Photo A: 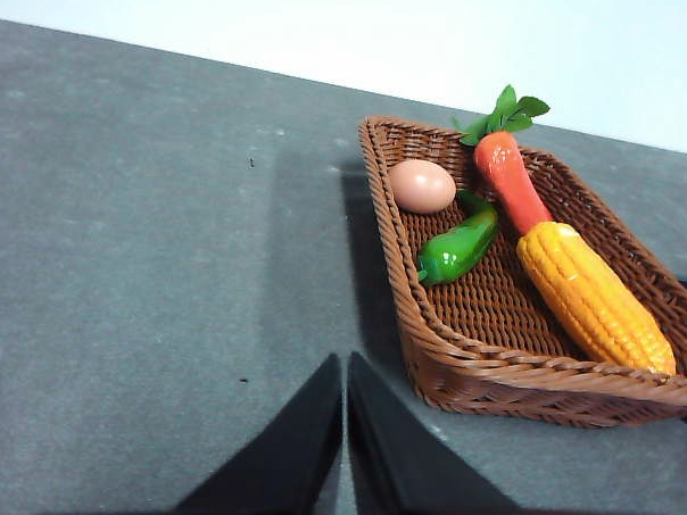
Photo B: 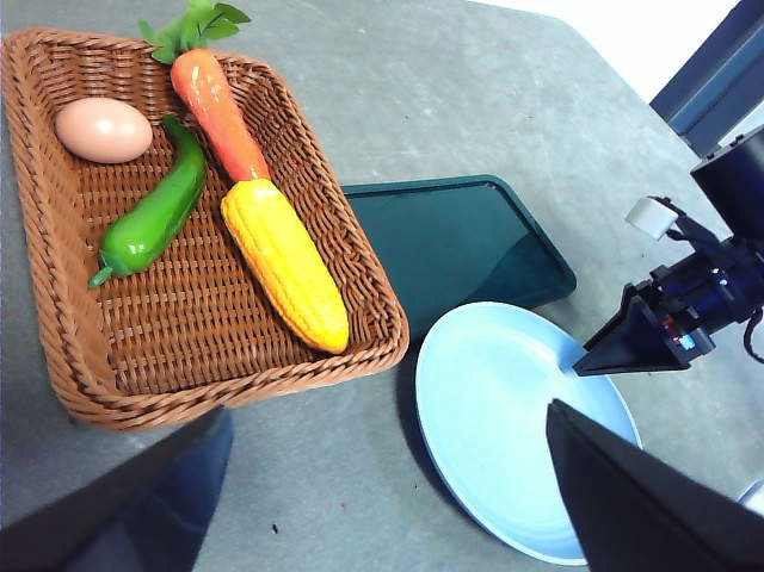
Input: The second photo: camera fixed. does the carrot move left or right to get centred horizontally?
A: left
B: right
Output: B
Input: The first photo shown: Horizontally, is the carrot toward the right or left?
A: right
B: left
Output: A
